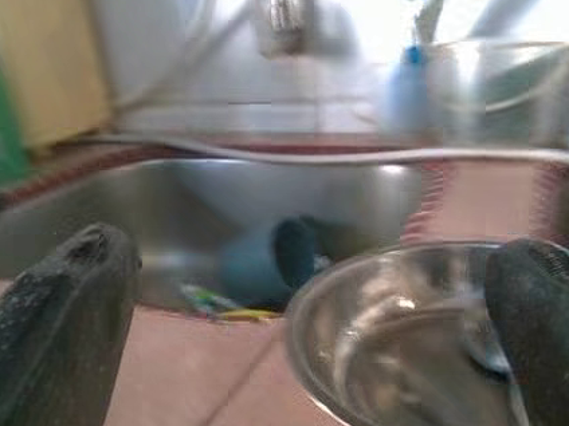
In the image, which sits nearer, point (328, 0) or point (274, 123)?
point (328, 0)

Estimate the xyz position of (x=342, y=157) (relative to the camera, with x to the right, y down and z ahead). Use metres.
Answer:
(0.060, -0.057, 0.556)

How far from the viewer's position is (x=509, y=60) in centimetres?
44.9

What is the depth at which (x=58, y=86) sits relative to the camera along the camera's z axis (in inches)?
26.09

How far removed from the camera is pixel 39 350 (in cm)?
6.2

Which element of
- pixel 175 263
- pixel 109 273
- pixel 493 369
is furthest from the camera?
pixel 175 263

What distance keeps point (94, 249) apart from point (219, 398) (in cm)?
14.4

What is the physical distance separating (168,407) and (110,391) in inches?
5.32

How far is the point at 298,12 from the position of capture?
613 millimetres

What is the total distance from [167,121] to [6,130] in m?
0.235

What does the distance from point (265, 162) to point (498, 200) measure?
0.277 m

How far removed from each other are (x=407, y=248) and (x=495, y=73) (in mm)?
262

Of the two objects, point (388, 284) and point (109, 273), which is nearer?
point (109, 273)

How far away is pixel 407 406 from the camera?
0.200 meters

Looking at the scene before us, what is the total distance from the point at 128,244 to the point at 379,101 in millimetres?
491

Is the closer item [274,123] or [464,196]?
[464,196]

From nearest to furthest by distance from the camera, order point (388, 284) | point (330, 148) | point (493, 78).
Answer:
point (388, 284) → point (493, 78) → point (330, 148)

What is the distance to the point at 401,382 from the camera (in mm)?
212

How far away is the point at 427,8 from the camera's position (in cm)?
49.3

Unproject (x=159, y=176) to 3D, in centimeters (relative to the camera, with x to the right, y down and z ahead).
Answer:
(-15.3, -4.5, 65.9)

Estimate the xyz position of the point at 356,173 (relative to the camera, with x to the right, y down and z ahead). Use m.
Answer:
(0.073, -0.040, 0.556)

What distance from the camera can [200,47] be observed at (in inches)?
27.08

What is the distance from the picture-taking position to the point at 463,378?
0.695ft
